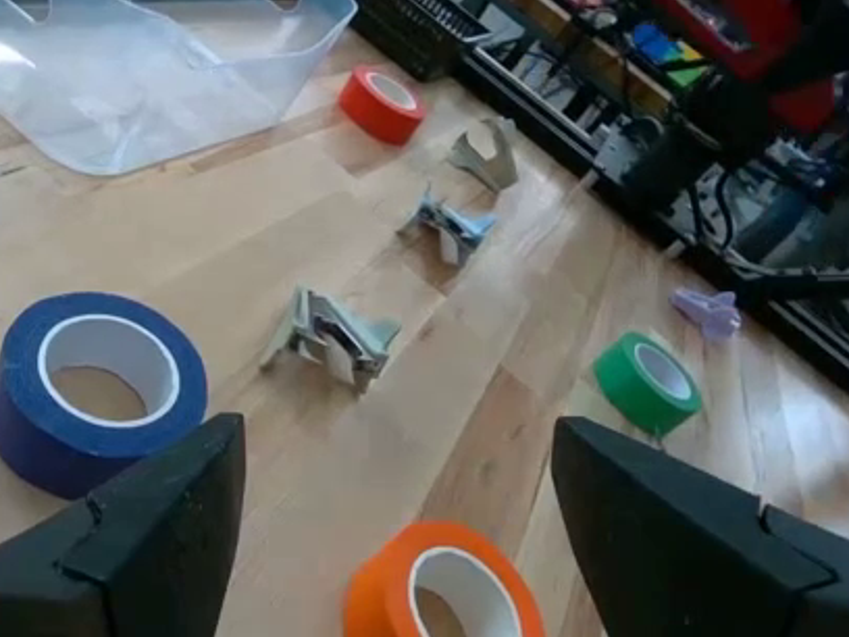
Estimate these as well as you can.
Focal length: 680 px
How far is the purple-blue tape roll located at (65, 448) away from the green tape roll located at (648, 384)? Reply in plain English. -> A string stretched from the purple-blue tape roll located at (65, 448) to the green tape roll located at (648, 384) would measure 0.328 m.
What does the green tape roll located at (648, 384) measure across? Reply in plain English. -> The green tape roll located at (648, 384) is approximately 0.060 m in width.
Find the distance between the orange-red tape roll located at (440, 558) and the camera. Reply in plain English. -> The orange-red tape roll located at (440, 558) has a depth from the camera of 0.227 m.
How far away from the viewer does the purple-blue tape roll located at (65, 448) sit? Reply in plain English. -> The purple-blue tape roll located at (65, 448) is at a depth of 0.184 m.
